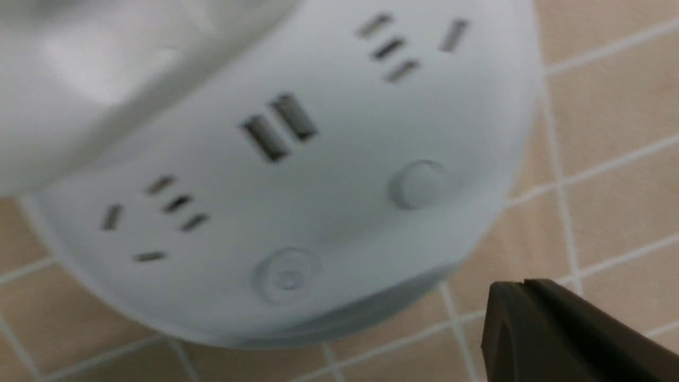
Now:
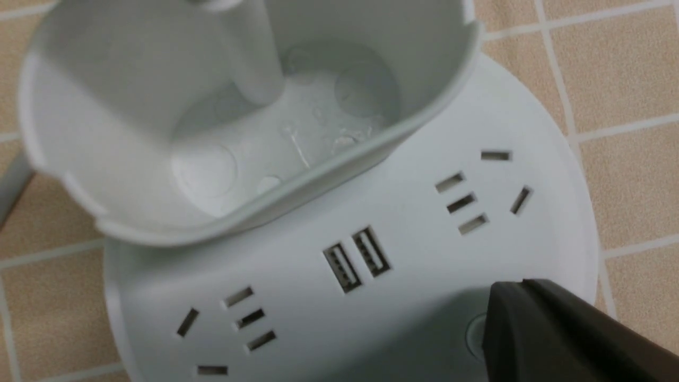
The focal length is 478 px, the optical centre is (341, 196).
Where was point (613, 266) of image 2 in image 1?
[554, 81]
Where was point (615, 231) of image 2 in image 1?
[558, 44]
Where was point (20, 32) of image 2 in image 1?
out of view
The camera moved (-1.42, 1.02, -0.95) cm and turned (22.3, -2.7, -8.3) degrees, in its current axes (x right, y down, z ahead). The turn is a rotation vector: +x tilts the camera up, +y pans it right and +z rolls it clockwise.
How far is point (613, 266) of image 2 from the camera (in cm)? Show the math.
Match in image 1: (554, 81)
Lens distortion: small
With the camera's turn undone = (554, 81) rotated by (-22.3, 2.7, 8.3) degrees = (582, 303)
Parallax in y = 303 − 266 = 37 px
Pixels from centre = 303 − 196 = 107 px
Depth = (focal length × move down − pixels from centre × move ahead) / parallax = (478 × 1.02 − 107 × (-0.95)) / 37 = (487.56 − (-101.65)) / 37 = 589.21 / 37 = 15.9 cm
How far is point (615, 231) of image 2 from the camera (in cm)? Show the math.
Match in image 1: (558, 44)
Lens distortion: small
With the camera's turn undone = (558, 44) rotated by (-22.3, 2.7, 8.3) degrees = (584, 267)
Parallax in y = 267 − 231 = 36 px
Pixels from centre = 267 − 196 = 71 px
Depth = (focal length × move down − pixels from centre × move ahead) / parallax = (478 × 1.02 − 71 × (-0.95)) / 36 = (487.56 − (-67.45)) / 36 = 555.01 / 36 = 15.4 cm
